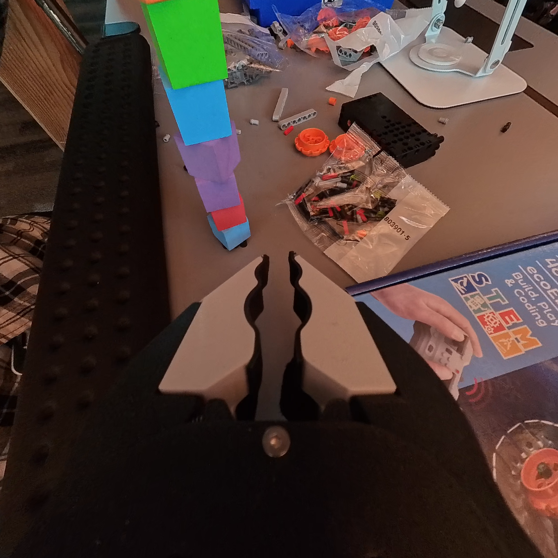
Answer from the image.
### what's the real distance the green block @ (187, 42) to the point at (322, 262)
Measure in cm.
Around 16 cm, point to point.

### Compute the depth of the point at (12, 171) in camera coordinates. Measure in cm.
Roughly 134 cm from the viewpoint.

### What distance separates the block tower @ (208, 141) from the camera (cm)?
Maybe 12 cm.

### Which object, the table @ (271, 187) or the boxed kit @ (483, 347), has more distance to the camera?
The table is deeper.

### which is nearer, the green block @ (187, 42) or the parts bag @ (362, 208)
The green block is nearer.

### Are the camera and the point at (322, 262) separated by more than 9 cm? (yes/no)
Yes.

